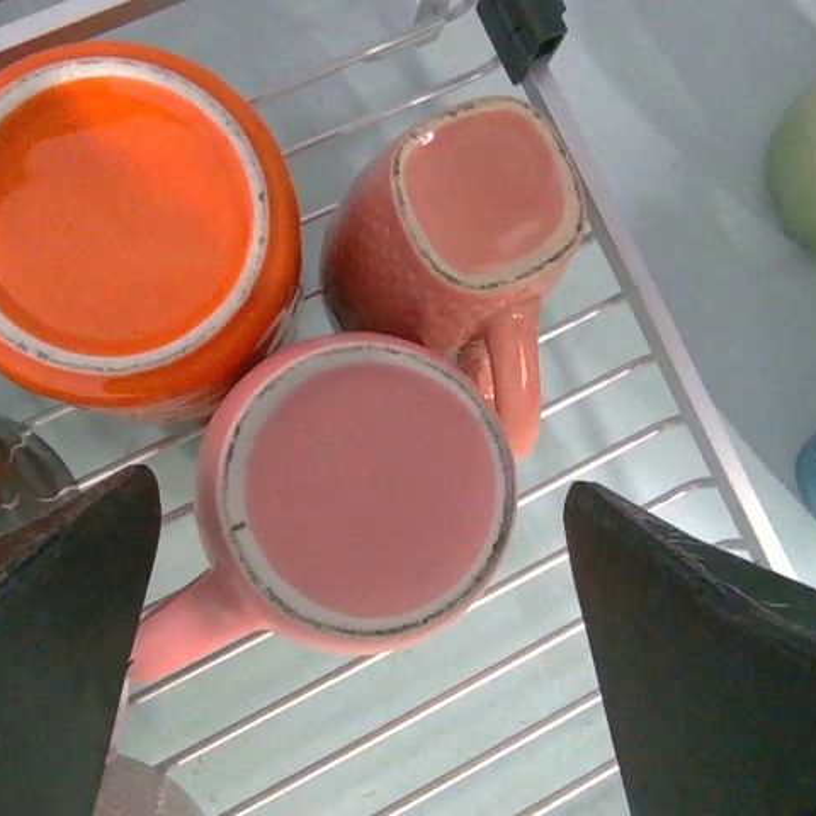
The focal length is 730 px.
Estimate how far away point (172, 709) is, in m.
0.27
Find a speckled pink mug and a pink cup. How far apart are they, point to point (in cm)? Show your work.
Speckled pink mug: pixel (459, 225), depth ≈ 16.4 cm
Pink cup: pixel (354, 463), depth ≈ 14.1 cm
Gap in the image plane ≈ 5.7 cm
Depth gap = 16.4 - 14.1 = 2.3 cm
Straight-line distance = sqrt(gap in the image plane^2 + depth gap^2) = sqrt(5.7^2 + 2.3^2) = 6.1 cm
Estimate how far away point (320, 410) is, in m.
0.14
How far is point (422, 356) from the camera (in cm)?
14.5
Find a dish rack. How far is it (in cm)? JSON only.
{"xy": [454, 726], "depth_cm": 28.5}
